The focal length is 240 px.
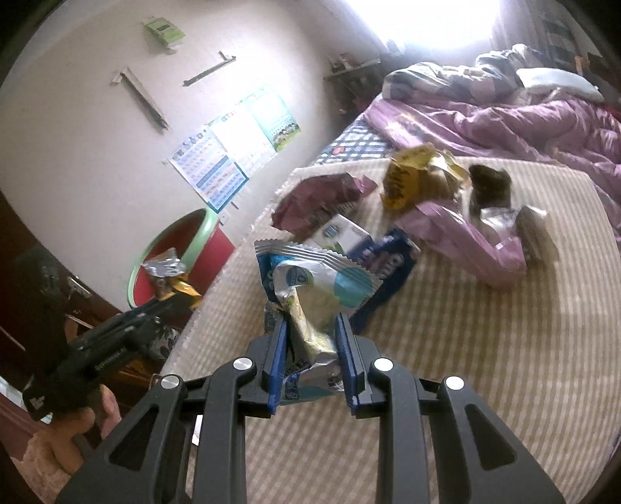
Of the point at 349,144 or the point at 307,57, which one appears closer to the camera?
the point at 349,144

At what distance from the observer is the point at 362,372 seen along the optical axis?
73mm

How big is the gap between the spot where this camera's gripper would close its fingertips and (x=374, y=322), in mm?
89

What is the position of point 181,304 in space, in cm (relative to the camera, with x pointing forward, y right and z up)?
(17.7, -10.9, -3.6)

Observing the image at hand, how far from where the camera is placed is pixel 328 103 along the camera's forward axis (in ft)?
7.372

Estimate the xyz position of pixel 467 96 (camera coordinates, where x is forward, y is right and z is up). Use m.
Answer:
(0.859, 0.858, 0.907)

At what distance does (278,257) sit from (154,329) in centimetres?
11.5

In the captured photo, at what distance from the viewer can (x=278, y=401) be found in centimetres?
6.8

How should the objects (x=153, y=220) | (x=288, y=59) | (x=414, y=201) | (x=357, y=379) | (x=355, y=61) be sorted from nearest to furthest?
(x=357, y=379), (x=414, y=201), (x=153, y=220), (x=288, y=59), (x=355, y=61)

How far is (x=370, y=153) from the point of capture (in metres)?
1.030

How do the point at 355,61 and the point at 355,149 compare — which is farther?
the point at 355,61

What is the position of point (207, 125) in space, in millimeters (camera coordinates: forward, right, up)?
(1405, -752, 987)

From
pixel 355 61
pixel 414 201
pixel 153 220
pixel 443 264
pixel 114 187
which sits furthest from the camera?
pixel 355 61

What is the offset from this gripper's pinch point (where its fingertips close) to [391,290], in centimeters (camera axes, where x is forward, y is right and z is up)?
(7.0, 6.8, 1.1)

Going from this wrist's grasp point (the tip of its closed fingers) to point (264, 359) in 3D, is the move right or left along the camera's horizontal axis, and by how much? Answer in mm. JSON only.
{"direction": "left", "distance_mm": 18}

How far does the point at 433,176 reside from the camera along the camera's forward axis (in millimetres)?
216

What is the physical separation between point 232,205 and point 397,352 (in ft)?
5.797

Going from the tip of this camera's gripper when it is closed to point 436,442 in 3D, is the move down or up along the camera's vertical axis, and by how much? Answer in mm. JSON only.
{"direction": "down", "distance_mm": 22}

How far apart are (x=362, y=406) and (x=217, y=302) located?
289 millimetres

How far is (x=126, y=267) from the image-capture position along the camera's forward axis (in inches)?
46.81

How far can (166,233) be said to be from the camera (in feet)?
1.510

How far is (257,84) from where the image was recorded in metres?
1.586

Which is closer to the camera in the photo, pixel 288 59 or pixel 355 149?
pixel 355 149

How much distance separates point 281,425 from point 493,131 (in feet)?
3.360

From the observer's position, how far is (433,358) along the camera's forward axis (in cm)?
15.4

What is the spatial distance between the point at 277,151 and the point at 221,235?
5.850ft

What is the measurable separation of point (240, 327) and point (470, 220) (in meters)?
0.282
